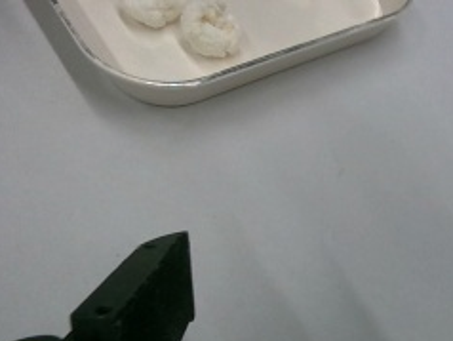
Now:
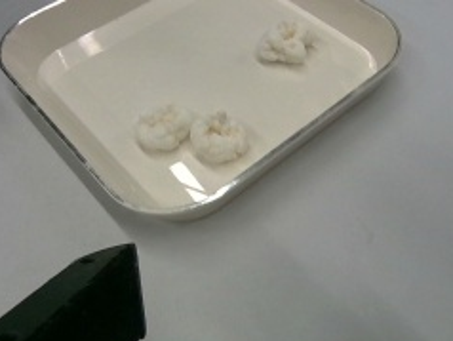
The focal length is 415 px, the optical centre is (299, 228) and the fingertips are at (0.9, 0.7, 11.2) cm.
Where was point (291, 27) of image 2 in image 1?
out of view
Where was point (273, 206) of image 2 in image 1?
[250, 116]
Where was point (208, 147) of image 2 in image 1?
[198, 34]
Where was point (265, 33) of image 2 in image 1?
out of view
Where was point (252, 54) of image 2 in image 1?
out of view
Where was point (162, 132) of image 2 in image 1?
[150, 3]
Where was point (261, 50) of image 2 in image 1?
out of view
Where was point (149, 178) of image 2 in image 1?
[124, 50]
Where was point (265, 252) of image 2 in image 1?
[233, 158]
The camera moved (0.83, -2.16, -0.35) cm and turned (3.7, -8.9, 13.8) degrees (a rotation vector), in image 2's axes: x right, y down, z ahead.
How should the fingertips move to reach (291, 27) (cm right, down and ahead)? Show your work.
Match in image 1: out of view, so can't triangulate
Estimated depth ≈ 20.4 cm
Right of the camera = (x - centre x) · depth / focal length = (291 - 299) · 20.4 / 415 = -0.4 cm
Down from the camera = (y - centre y) · depth / focal length = (27 - 228) · 20.4 / 415 = -9.9 cm
From the fingertips = (right, down, depth) - fingertips = (-0.4, -9.9, 20.4) - (0.9, 0.7, 11.2) = (-1.3, -10.6, 9.2) cm
Would closing now pinch that exact spot? no
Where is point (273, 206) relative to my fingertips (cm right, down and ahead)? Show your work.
Match in image 1: (250, 116)
Lens distortion: small
With the camera's turn undone = (250, 116) rotated by (-3.7, 8.9, -13.8) degrees = (293, 152)
Parallax in y = 152 - 206 = -54 px
Pixels from centre = 152 - 228 = -76 px
Depth = (focal length · move down - pixels from centre · move ahead) / parallax = (415 · (-2.16) - (-76) · (-0.35)) / (-54) = (-896.4 - 26.6) / (-54) = -923 / (-54) = 17.1 cm
Right of the camera = (x - centre x) · depth / focal length = (273 - 299) · 17.1 / 415 = -1.1 cm
Down from the camera = (y - centre y) · depth / focal length = (206 - 228) · 17.1 / 415 = -0.9 cm
From the fingertips = (right, down, depth) - fingertips = (-1.1, -0.9, 17.1) - (0.9, 0.7, 11.2) = (-2.0, -1.6, 5.9) cm
Would closing now pinch that exact spot? no
